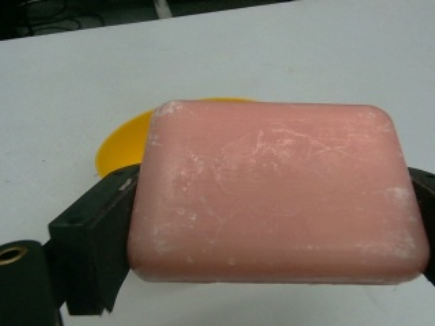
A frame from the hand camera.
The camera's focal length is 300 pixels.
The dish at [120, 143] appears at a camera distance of 18.4 cm.
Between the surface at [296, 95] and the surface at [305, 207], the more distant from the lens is the surface at [296, 95].
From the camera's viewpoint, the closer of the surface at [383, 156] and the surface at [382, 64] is the surface at [383, 156].
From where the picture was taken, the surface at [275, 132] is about 8.1 cm away.
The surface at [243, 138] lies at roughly 8.1 cm from the camera.
